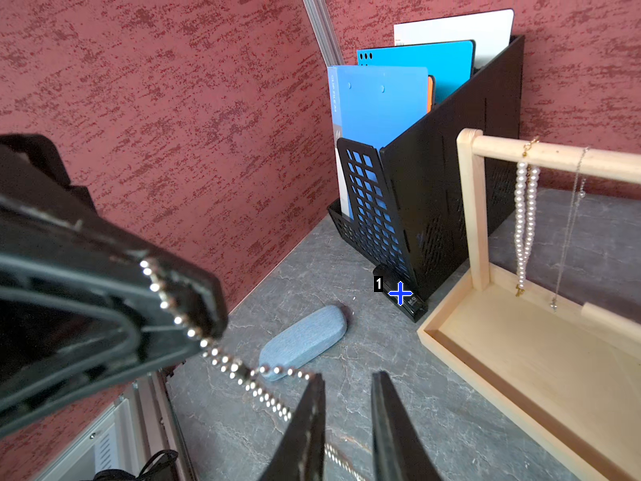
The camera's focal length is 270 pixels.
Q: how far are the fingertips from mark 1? 34.7 centimeters
